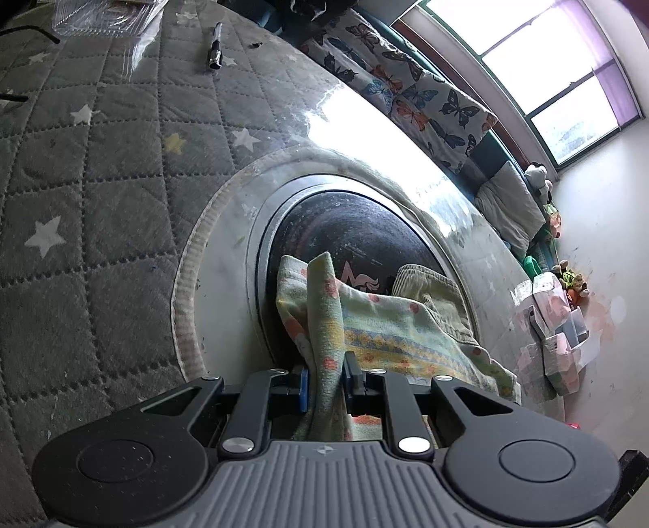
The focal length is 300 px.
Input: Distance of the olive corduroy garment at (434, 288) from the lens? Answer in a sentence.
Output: As far as I can tell, the olive corduroy garment at (434, 288) is 10.7 inches from the camera.
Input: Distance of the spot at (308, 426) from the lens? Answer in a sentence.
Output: As far as I can tell, the spot at (308, 426) is 4.9 inches from the camera.
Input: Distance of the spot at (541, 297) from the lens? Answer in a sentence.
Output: As far as I can tell, the spot at (541, 297) is 21.9 inches from the camera.
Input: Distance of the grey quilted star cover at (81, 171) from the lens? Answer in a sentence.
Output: As far as I can tell, the grey quilted star cover at (81, 171) is 4.8 inches from the camera.
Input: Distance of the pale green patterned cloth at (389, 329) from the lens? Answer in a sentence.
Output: As far as I can tell, the pale green patterned cloth at (389, 329) is 7.5 inches from the camera.
